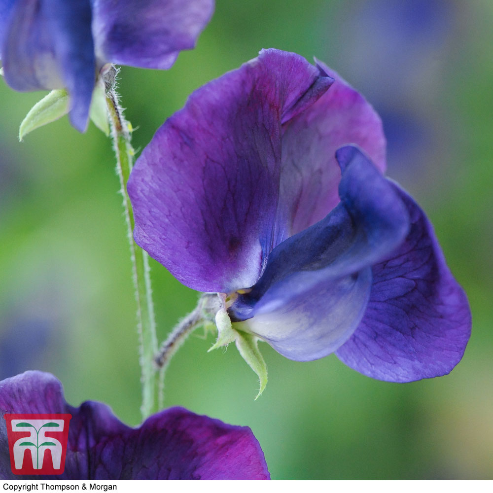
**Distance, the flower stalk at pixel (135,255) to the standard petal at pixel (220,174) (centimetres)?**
Approximately 1.8 cm

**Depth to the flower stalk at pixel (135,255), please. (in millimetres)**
Approximately 120 mm

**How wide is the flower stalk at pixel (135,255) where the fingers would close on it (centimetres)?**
Approximately 0.2 cm

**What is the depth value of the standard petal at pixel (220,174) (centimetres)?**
Approximately 10.7 cm

